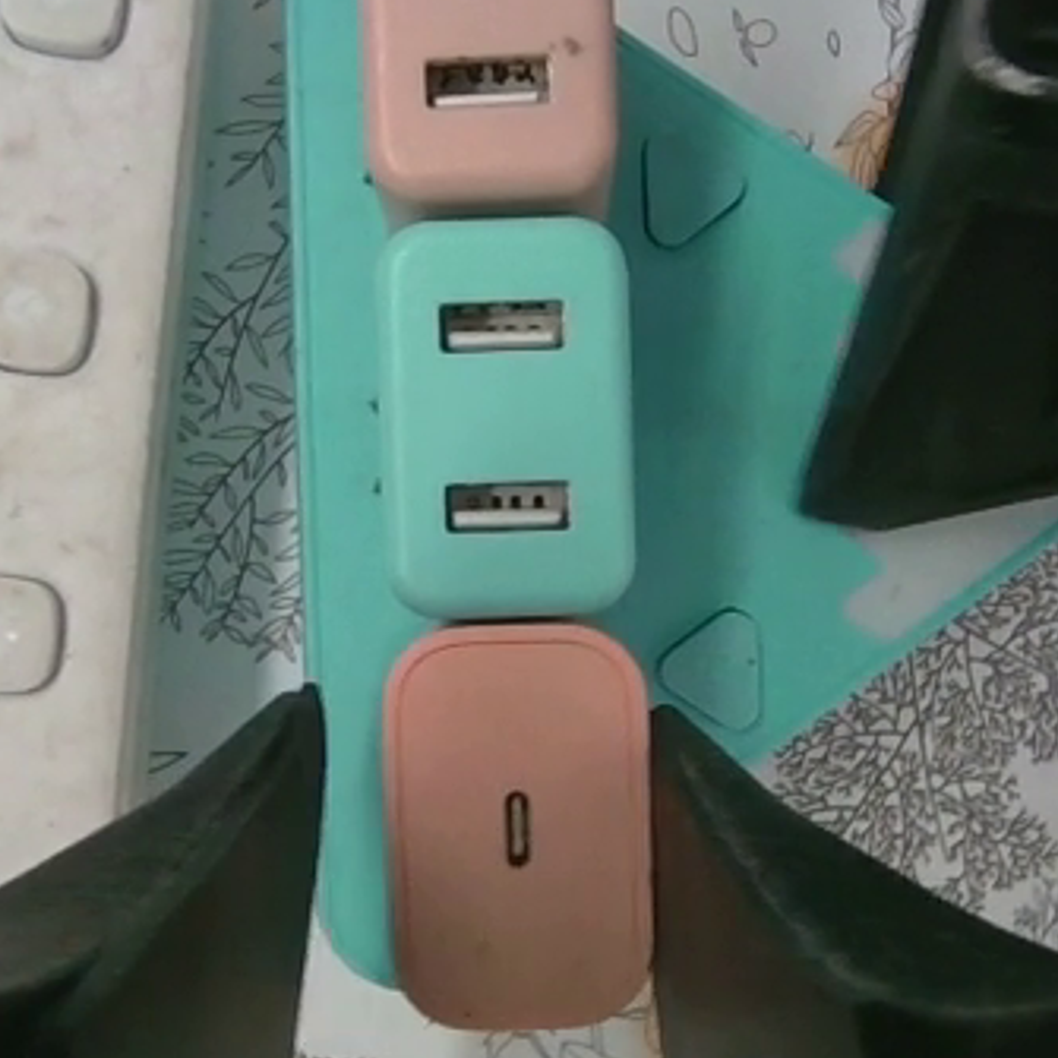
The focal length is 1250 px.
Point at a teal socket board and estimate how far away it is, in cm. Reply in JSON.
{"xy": [734, 260], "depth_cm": 16.6}
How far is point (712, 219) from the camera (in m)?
0.166
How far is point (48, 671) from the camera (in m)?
0.162
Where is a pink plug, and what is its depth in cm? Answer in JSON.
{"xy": [519, 832], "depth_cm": 12.8}
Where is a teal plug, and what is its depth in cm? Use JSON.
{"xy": [510, 418], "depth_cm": 12.6}
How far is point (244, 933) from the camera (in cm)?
9.8
